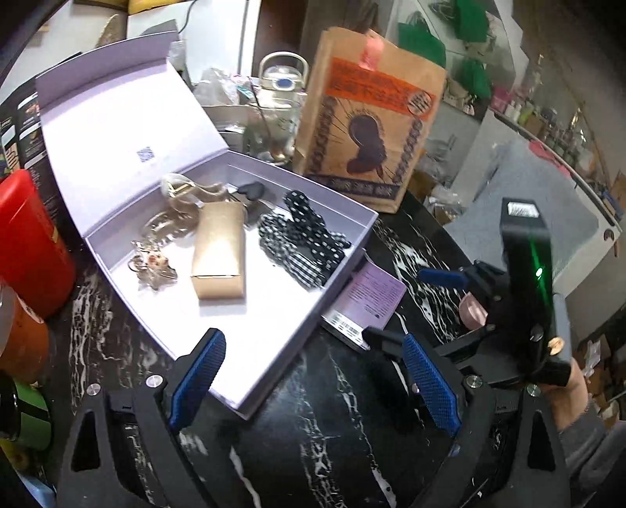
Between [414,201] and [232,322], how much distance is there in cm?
35.8

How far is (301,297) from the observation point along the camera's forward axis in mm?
227

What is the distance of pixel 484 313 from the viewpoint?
210 mm

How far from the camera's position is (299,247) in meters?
0.257

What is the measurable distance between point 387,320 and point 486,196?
2.410ft

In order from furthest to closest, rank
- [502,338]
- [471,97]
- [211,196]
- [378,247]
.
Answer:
[471,97], [378,247], [211,196], [502,338]

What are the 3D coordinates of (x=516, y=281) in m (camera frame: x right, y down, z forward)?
(0.104, 0.009, 0.089)

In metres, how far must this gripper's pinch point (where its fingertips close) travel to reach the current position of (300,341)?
0.055

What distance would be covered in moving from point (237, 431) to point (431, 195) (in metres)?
1.693

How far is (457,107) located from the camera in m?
1.626

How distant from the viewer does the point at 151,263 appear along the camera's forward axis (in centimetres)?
18.7

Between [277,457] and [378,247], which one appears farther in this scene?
[378,247]

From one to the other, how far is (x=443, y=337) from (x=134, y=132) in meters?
0.428

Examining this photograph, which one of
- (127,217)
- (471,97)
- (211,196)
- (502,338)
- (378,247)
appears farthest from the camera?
(471,97)

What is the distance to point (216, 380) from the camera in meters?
0.165

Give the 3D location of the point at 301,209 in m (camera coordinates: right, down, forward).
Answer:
(-0.011, -0.055, 0.236)

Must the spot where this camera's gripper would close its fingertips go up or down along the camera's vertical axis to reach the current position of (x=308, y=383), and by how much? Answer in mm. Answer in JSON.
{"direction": "down", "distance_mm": 62}

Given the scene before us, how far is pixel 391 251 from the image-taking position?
293mm

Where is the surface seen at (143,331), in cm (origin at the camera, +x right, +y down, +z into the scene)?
(-15.5, 6.2, 17.6)

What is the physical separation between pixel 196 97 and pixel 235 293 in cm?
35.8

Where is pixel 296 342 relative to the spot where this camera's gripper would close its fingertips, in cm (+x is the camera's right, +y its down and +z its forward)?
(-1.1, 2.1, 3.6)

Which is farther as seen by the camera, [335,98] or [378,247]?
[378,247]

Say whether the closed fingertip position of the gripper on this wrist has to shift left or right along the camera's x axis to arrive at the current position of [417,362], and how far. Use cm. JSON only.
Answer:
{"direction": "right", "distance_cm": 4.7}

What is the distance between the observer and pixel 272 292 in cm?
22.5

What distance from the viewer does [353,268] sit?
0.247 m

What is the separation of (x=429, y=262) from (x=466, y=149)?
1998 mm

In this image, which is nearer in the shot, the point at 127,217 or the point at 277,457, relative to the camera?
the point at 277,457
